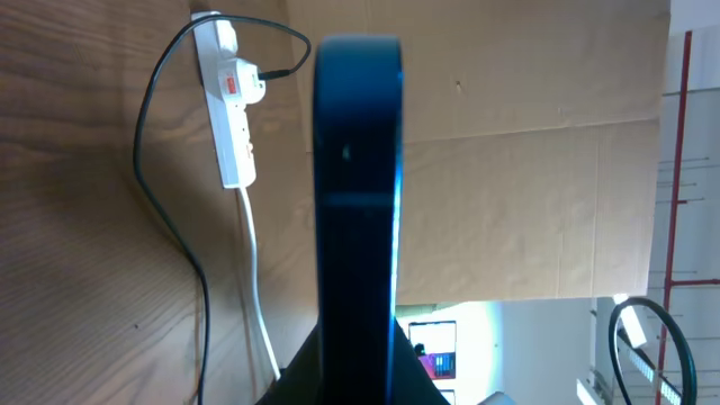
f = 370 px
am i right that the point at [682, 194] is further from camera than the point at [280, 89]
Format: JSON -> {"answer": true}
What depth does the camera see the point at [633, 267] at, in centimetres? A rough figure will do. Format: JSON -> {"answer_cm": 86}
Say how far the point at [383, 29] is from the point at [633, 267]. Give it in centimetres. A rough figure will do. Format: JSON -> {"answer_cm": 80}
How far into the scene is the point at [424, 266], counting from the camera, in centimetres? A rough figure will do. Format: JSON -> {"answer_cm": 92}
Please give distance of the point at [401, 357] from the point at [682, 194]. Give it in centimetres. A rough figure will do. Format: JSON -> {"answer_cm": 401}
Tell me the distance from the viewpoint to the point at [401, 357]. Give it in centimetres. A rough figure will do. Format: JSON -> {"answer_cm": 7}
